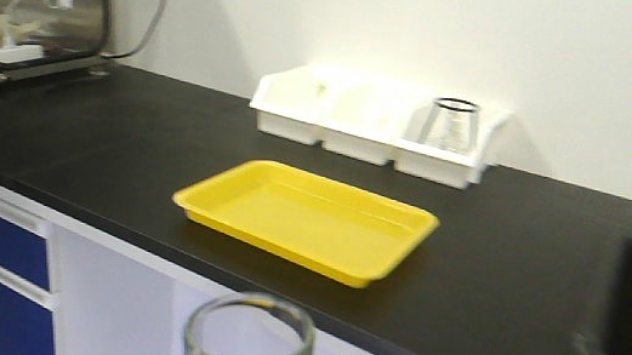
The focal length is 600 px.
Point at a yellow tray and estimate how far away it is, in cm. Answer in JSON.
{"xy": [347, 233], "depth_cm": 92.9}
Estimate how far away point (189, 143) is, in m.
1.227
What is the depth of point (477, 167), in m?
1.142
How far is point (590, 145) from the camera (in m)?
1.198
